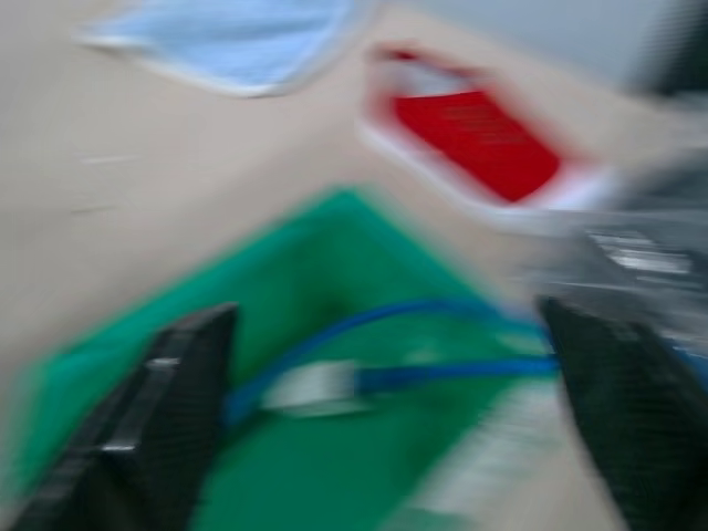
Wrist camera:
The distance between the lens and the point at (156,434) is 6.2cm.
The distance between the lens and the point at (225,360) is 9.1cm.
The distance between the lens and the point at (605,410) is 7.5cm.
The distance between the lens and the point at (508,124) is 31.8cm.
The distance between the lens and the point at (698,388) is 6.3cm.
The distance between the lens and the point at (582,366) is 8.3cm.
